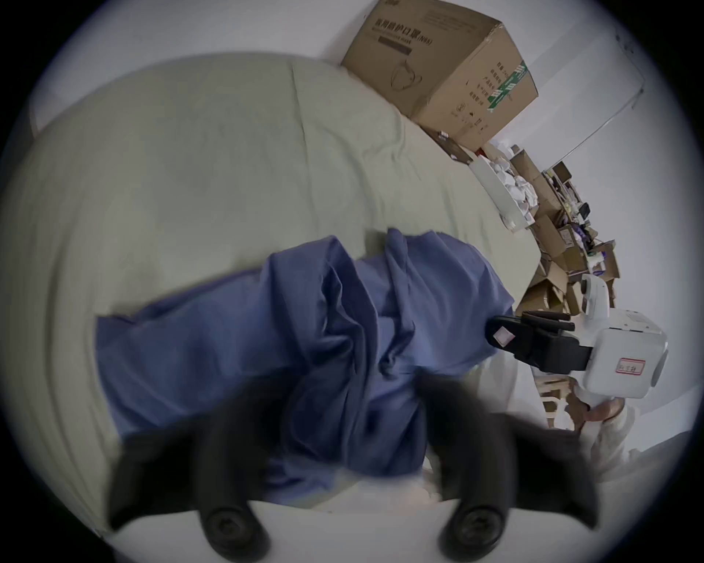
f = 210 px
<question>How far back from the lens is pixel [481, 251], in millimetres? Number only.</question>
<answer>340</answer>
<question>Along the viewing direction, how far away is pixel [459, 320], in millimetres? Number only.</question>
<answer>190</answer>
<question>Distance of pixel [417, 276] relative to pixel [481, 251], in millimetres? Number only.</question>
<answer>246</answer>
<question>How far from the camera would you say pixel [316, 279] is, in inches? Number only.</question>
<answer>5.1</answer>
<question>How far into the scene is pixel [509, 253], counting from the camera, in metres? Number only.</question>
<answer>0.428</answer>
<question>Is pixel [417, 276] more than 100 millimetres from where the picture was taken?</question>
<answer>Yes.</answer>
